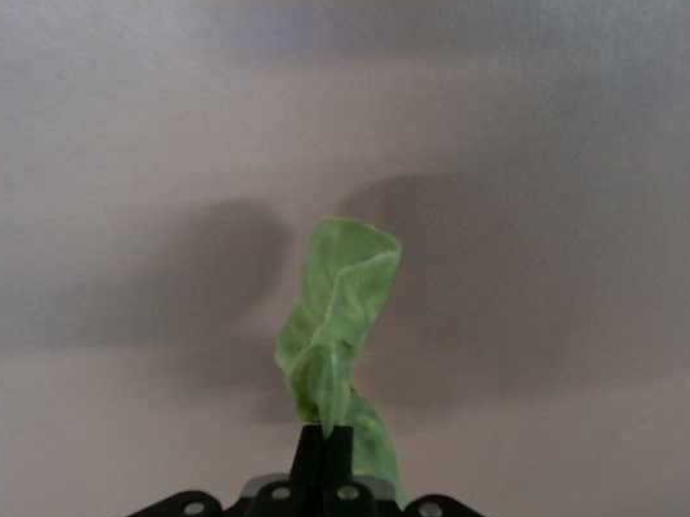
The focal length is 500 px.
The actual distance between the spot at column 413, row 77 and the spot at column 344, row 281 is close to 85 millimetres.
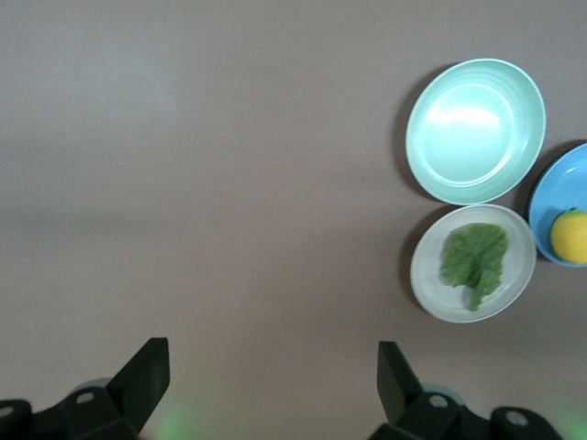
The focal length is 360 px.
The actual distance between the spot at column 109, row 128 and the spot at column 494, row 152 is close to 549 millimetres.
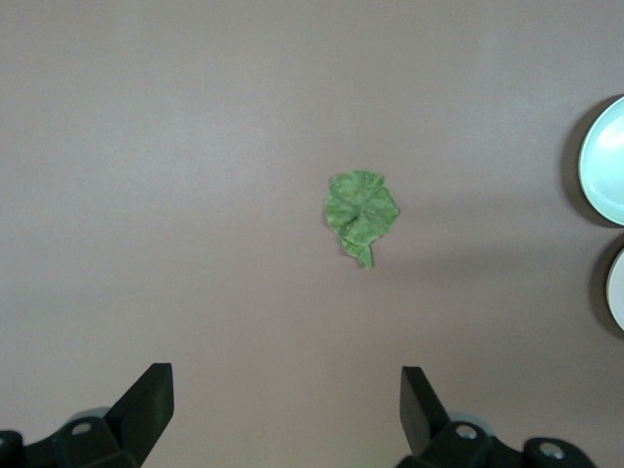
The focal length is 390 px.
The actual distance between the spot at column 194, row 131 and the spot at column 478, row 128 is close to 426 millimetres.
